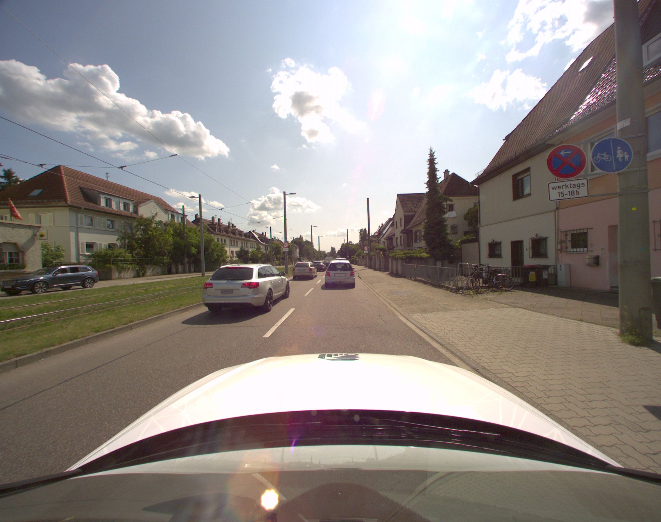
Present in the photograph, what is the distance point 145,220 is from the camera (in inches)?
1337

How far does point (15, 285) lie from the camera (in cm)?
1560

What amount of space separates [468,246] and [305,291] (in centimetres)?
1293

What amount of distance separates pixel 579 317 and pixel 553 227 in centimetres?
703

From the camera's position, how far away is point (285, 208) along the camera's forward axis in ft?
86.3

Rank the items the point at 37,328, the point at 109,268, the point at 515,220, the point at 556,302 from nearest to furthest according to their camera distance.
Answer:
the point at 37,328, the point at 556,302, the point at 515,220, the point at 109,268

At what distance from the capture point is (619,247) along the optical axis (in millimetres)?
8402

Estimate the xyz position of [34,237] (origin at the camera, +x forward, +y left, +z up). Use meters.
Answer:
(20.44, 24.81, 1.83)

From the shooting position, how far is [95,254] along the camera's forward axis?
28415 millimetres

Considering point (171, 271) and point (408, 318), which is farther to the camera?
point (171, 271)

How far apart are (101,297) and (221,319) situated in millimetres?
9769

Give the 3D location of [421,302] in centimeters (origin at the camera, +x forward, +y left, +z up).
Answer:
(855, -300, -145)

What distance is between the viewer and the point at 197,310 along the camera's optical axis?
783 centimetres

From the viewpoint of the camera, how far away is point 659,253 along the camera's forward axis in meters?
7.17

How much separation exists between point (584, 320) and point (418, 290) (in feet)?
20.5

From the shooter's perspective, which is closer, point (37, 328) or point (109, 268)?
point (37, 328)

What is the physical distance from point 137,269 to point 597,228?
40304mm

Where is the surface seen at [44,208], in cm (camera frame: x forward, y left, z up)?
(2683, 3155, 548)

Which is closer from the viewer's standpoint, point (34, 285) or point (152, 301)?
point (152, 301)

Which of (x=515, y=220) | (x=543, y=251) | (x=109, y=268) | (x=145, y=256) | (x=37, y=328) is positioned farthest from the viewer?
(x=145, y=256)

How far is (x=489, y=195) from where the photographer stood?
15.2m

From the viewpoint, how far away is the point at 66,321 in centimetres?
629

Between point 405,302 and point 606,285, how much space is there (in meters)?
7.02
